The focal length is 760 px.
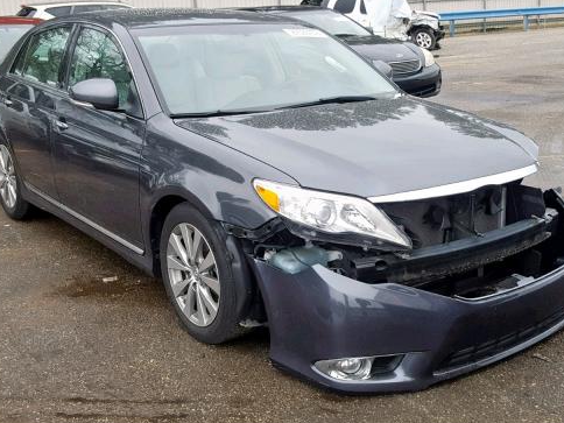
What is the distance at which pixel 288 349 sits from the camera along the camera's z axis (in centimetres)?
329

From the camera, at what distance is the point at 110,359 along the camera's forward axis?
378cm

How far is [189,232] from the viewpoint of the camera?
3.74m

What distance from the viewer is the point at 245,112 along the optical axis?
417 centimetres

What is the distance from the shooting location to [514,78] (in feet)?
47.7

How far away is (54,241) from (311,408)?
9.99 feet

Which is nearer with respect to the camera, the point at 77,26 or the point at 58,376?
the point at 58,376

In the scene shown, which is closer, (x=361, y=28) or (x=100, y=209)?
(x=100, y=209)

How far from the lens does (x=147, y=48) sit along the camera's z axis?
439 centimetres

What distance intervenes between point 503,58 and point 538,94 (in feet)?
21.3

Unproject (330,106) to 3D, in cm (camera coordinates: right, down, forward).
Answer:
(28, -60, 433)

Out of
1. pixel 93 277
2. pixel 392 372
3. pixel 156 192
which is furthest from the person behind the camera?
pixel 93 277

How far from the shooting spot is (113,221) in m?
4.43

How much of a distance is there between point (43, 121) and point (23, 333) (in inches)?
63.7

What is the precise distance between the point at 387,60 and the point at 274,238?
7488 mm

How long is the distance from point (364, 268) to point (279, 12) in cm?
881

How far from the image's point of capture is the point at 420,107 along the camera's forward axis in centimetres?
441

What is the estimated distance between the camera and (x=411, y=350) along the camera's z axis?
3.12m

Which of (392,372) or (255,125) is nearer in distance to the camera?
(392,372)

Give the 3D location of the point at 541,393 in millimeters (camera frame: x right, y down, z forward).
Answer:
(1123, 787, 3282)

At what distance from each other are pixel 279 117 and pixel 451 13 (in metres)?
24.9

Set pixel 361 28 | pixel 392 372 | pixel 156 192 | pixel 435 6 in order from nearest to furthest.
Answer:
pixel 392 372 < pixel 156 192 < pixel 361 28 < pixel 435 6

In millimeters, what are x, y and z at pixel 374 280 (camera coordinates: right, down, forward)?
(381, 282, 3120)
